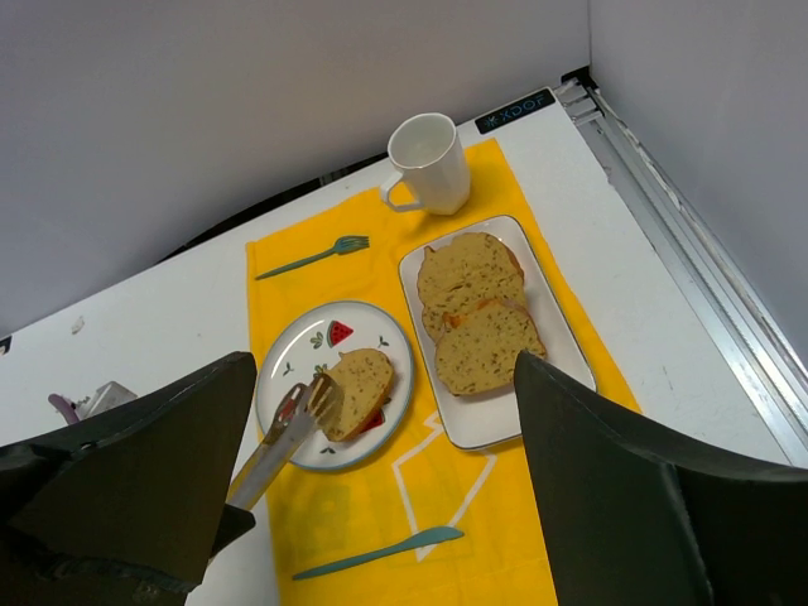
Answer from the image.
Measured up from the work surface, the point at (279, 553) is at 0.0 centimetres.
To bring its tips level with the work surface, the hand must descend 38.7 centimetres.
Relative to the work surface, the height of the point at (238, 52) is 22.4 centimetres.
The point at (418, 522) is 0.0 centimetres above the work surface.
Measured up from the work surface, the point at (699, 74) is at 12.7 centimetres.
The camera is 51.8 centimetres above the work surface.
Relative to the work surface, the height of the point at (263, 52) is 21.0 centimetres.
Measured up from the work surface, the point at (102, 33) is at 30.7 centimetres.
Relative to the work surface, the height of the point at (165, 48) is 26.4 centimetres.
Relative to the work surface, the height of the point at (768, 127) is 13.6 centimetres.
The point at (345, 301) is 1.7 centimetres above the work surface.
